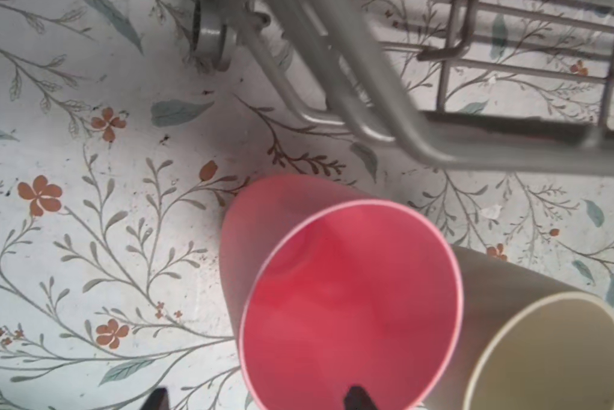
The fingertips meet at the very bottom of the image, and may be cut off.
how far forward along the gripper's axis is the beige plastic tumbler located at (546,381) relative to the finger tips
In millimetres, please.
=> Estimated 61 mm.
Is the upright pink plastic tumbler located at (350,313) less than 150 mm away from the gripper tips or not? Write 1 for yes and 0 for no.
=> 1
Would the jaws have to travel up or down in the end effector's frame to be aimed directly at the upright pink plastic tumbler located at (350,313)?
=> Move down.
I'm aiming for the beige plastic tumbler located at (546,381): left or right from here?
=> right
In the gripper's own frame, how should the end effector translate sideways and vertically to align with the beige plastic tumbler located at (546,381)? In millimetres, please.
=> It's 131 mm right and 70 mm down in the gripper's frame.
